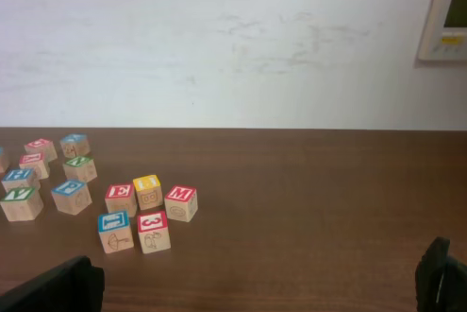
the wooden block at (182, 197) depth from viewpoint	15 inches
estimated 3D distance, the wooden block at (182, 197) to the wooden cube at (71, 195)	5 inches
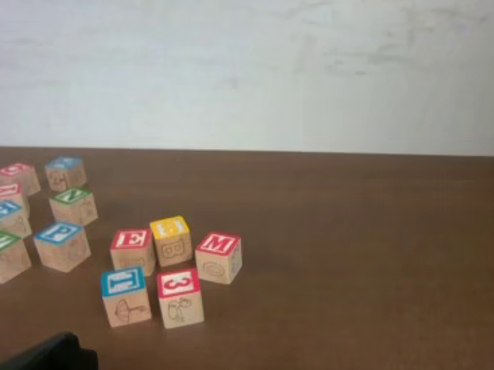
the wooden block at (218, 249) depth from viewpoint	14 inches
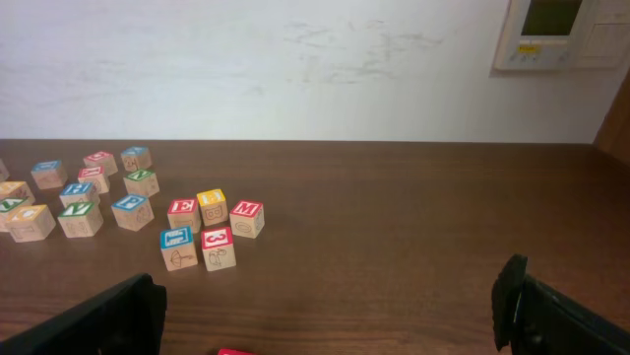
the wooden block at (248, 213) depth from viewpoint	14 inches
